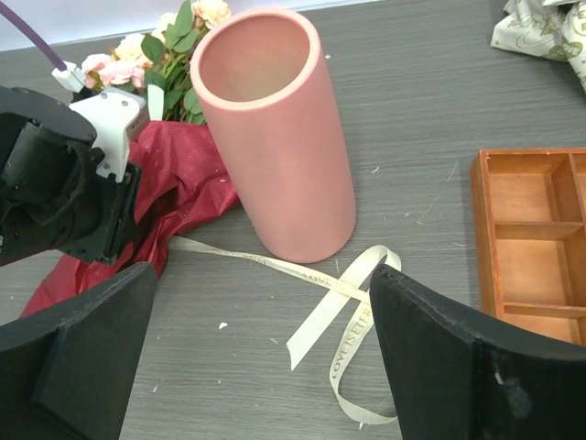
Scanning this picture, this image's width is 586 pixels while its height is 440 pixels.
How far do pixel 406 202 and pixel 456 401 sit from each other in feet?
1.40

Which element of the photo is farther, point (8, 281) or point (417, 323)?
point (8, 281)

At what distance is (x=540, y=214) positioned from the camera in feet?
1.51

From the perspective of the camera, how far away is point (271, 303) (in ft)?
1.54

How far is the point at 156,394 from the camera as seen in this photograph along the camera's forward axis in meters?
0.44

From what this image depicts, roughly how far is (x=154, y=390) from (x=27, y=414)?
1.403 feet

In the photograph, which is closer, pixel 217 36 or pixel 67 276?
pixel 217 36

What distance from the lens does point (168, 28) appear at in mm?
599

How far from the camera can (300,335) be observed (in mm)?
448

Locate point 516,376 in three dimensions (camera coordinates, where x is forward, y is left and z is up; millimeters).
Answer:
(65, -35, -25)

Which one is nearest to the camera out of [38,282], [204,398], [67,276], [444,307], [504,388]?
[504,388]

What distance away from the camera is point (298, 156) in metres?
0.29

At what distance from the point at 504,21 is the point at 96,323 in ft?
2.06

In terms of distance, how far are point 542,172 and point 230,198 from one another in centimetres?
36.3

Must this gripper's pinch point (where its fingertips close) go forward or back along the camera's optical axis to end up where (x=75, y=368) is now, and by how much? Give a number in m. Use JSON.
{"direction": "back", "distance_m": 0.063}

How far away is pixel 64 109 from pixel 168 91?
35.7 centimetres

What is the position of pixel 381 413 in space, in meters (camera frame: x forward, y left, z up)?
(0.406, -0.090, -0.198)

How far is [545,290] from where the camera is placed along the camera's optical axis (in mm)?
426

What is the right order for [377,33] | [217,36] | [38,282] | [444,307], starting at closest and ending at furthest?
[444,307] → [217,36] → [38,282] → [377,33]

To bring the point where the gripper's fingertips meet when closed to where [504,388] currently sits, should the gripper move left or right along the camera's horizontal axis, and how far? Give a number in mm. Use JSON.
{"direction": "right", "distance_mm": 48}

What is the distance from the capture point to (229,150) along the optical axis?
0.29 meters

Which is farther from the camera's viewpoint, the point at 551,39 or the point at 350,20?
the point at 350,20

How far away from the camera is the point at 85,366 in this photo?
0.09m

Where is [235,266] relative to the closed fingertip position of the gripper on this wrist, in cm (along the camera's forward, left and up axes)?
(34.5, 5.9, -3.8)

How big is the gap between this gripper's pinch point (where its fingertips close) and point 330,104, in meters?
0.17

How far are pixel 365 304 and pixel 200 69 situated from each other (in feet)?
1.01

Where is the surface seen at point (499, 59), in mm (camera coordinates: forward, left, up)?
(555, -279, 218)
